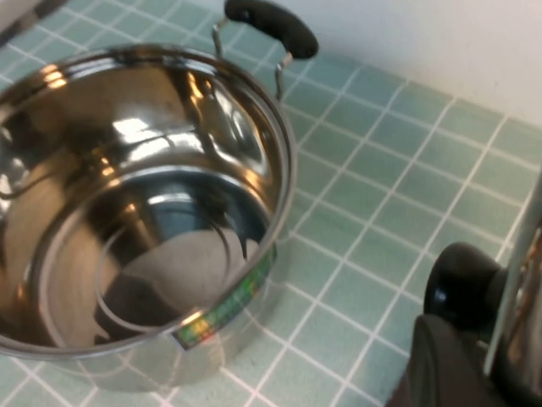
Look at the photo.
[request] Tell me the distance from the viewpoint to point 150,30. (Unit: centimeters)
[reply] 57.0cm.
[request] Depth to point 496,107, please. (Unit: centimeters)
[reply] 46.9cm.
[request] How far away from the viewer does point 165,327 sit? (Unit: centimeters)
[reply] 26.0cm.
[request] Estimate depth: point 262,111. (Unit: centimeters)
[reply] 34.2cm.
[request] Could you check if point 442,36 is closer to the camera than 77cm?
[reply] Yep.
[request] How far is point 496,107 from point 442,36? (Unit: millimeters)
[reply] 80mm.
